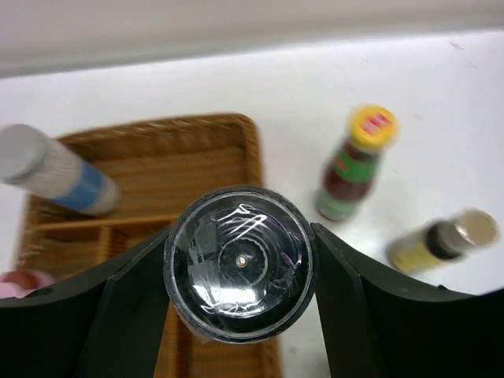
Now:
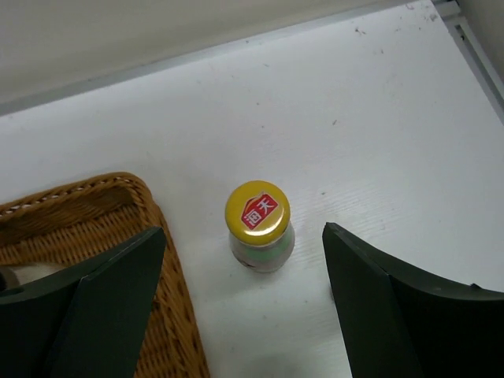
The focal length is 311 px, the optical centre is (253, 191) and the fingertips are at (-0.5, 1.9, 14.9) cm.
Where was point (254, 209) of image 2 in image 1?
[373, 123]
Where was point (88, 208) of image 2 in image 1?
[203, 139]
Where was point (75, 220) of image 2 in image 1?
[189, 149]
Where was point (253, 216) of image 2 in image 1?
[374, 128]
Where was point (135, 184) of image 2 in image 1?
[248, 124]
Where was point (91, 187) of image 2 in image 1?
[213, 121]
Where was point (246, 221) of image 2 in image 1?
[366, 129]
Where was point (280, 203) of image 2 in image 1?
[393, 123]
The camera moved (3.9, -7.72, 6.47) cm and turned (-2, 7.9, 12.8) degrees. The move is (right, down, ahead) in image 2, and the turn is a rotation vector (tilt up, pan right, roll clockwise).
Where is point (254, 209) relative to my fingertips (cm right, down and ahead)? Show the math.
In image 1: (373, 123)
Lens distortion: small
With the camera's turn undone = (373, 123) rotated by (2, -7.9, -12.8) degrees = (309, 95)
Parallax in y = 95 - 209 = -114 px
Pixels from centre = 95 - 191 = -96 px
Depth = (focal length * move down - pixels from centre * move ahead) / parallax = (311 * (-7.72) - (-96) * 6.47) / (-114) = (-2400.92 - (-621.12)) / (-114) = -1779.8 / (-114) = 15.6 cm
Right of the camera = (x - centre x) * depth / focal length = (254 - 253) * 15.6 / 311 = 0.1 cm
Down from the camera = (y - centre y) * depth / focal length = (209 - 191) * 15.6 / 311 = 0.9 cm
From the fingertips = (right, down, depth) - fingertips = (0.1, 0.9, 15.6) - (-0.5, 1.9, 14.9) = (0.6, -1.0, 0.7) cm
Between the fingers? maybe
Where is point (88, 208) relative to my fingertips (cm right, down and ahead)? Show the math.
In image 1: (203, 139)
Lens distortion: small
With the camera's turn undone = (203, 139) rotated by (2, -7.9, -12.8) degrees = (146, 144)
Parallax in y = 144 - 208 = -64 px
Pixels from centre = 144 - 191 = -47 px
Depth = (focal length * move down - pixels from centre * move ahead) / parallax = (311 * (-7.72) - (-47) * 6.47) / (-64) = (-2400.92 - (-304.09)) / (-64) = -2096.83 / (-64) = 32.8 cm
Right of the camera ~ -17.6 cm
Down from the camera ~ 1.8 cm
From the fingertips = (right, down, depth) - fingertips = (-17.6, 1.8, 32.8) - (-0.5, 1.9, 14.9) = (-17.1, -0.1, 17.9) cm
Between the fingers? no
